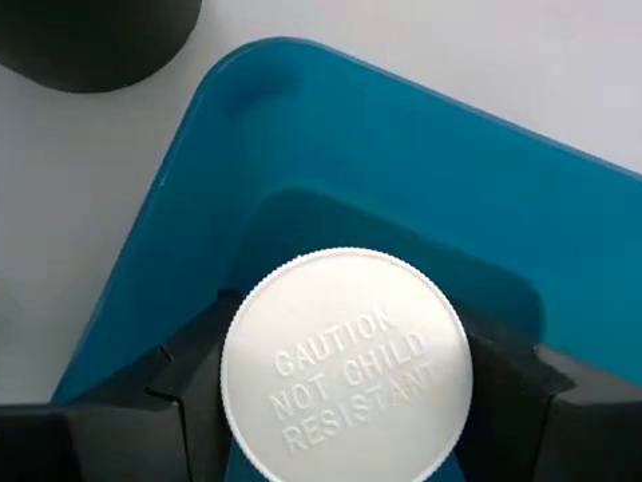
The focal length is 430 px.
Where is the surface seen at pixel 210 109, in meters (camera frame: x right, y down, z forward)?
(-0.023, -0.028, 0.091)

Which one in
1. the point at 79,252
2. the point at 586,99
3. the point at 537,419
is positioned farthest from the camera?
the point at 586,99

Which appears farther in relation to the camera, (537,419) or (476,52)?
(476,52)

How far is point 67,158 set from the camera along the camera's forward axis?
0.150 metres

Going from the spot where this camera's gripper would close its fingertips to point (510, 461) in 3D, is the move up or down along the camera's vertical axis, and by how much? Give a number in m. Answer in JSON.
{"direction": "down", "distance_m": 0.018}

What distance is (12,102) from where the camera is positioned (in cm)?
15.2

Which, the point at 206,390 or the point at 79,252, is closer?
the point at 206,390

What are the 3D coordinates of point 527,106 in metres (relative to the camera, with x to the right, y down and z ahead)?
(0.076, -0.050, 0.165)

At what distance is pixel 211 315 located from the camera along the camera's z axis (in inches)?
3.46

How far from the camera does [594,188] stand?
9.7 centimetres

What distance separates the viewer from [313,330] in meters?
0.081

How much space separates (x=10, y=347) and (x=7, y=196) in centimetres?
5.1

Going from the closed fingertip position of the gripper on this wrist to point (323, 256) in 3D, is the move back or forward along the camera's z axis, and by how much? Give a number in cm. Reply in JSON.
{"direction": "back", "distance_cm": 2.6}

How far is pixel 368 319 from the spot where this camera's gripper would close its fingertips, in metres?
0.028

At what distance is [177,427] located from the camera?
5.6 cm

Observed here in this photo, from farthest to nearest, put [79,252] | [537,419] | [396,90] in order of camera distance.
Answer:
[79,252]
[396,90]
[537,419]

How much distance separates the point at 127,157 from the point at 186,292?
63 mm

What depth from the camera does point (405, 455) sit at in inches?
3.10

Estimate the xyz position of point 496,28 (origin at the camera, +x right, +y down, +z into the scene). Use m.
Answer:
(0.067, -0.081, 0.170)

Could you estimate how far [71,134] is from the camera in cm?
15.2

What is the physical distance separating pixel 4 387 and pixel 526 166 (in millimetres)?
164

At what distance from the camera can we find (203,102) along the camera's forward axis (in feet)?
0.288

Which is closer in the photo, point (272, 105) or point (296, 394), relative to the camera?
point (296, 394)

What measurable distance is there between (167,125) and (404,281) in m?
0.112

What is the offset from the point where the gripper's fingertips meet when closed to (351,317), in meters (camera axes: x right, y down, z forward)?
(0.000, -0.004, -0.028)

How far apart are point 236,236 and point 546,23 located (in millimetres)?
144

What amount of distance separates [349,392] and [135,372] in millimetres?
37
